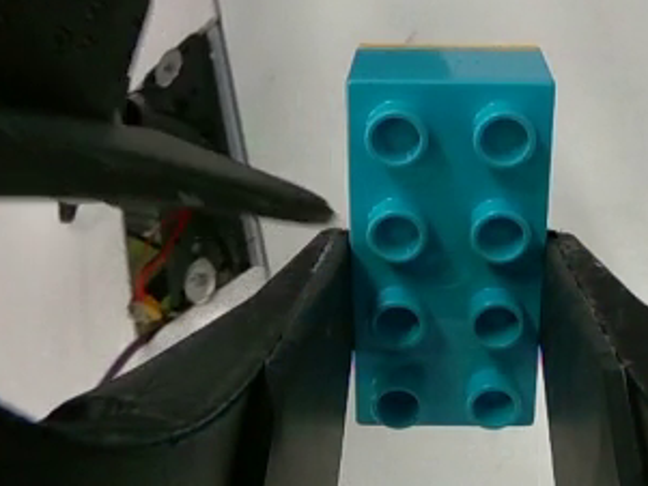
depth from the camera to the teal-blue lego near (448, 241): 13.5 cm
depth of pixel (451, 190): 13.1 cm
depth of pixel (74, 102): 22.9 cm
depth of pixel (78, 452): 4.7 cm
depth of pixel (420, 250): 13.2 cm
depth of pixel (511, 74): 12.8 cm
